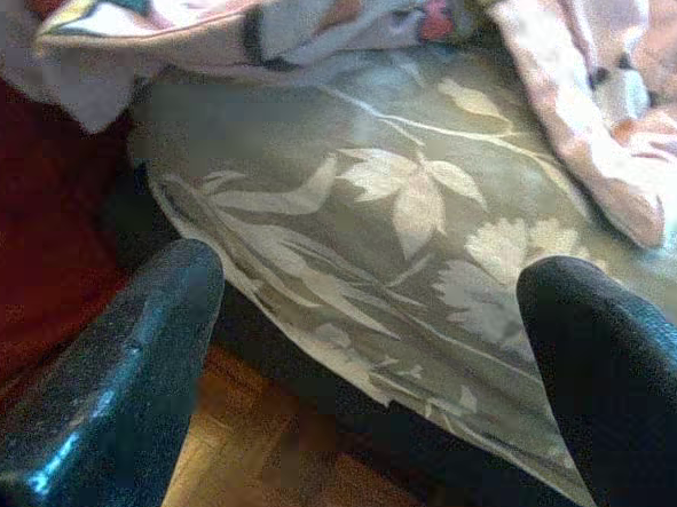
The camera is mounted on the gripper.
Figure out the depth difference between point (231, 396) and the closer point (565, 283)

Roughly 0.500 m farther from the camera.

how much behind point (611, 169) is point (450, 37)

I'd say 0.045 m.

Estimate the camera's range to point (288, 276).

0.360 m from the camera.

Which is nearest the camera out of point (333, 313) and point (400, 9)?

Point (400, 9) is the nearer one.

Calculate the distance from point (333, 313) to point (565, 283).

That's roughly 0.290 m.

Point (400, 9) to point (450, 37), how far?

approx 0.055 m

